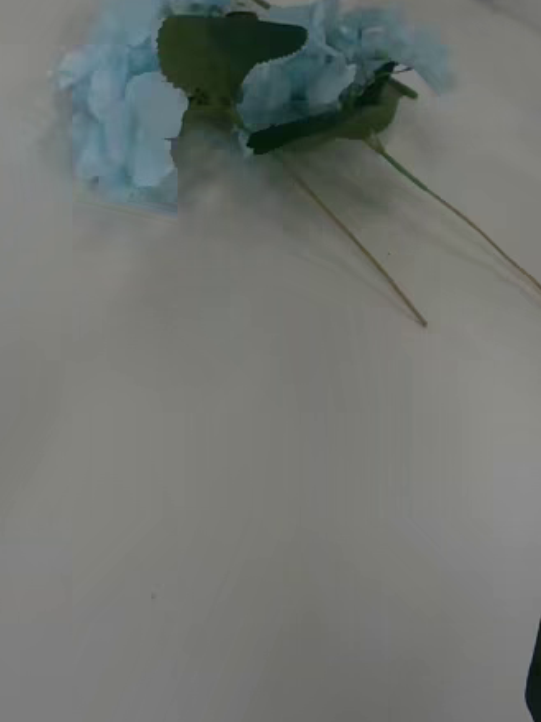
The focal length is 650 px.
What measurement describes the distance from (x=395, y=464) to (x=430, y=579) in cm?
6.3

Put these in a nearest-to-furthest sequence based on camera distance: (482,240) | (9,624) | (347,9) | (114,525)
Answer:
1. (9,624)
2. (114,525)
3. (482,240)
4. (347,9)

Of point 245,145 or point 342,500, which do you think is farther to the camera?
point 245,145

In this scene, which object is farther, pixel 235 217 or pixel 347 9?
pixel 347 9

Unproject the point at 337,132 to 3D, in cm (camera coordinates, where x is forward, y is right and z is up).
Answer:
(42.6, 4.6, 15.5)

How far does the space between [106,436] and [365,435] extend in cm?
14.8

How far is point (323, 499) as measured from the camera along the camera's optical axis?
0.355 metres

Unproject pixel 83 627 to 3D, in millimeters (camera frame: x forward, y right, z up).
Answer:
(291, -83, -117)

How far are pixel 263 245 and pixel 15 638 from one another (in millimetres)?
257

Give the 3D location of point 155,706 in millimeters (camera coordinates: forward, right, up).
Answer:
(288, -50, -149)

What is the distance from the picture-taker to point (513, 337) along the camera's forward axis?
1.487 ft

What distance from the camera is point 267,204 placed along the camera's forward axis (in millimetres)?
429

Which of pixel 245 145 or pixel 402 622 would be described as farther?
pixel 245 145

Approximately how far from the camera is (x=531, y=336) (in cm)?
46.0

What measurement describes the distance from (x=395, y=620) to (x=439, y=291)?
0.711 feet

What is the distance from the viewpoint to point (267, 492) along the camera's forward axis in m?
0.345

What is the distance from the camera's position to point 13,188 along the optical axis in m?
0.370

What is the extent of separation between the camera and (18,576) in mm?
290

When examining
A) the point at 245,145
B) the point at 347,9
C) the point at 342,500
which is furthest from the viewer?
the point at 347,9

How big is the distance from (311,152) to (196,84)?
11.4 cm

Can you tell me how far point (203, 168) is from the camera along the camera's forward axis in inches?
16.69

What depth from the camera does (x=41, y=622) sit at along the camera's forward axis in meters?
0.286

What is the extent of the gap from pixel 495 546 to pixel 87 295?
0.271m
